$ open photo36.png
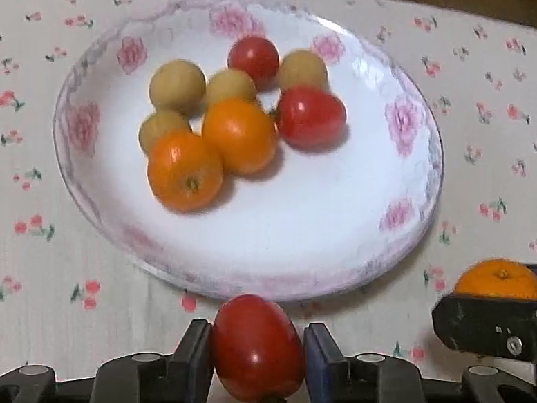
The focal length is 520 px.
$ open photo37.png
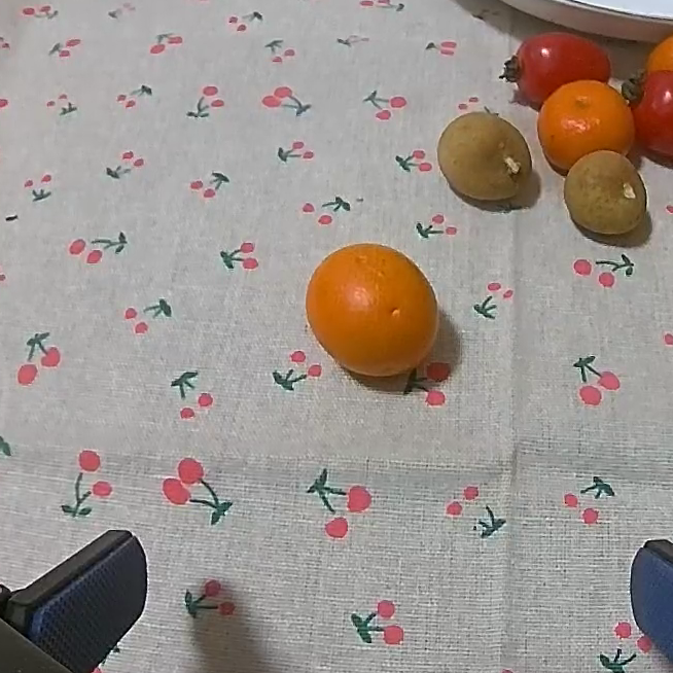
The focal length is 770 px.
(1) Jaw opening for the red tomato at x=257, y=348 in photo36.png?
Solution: 0.033 m
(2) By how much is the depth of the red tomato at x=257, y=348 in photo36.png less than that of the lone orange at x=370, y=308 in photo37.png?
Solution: 0.042 m
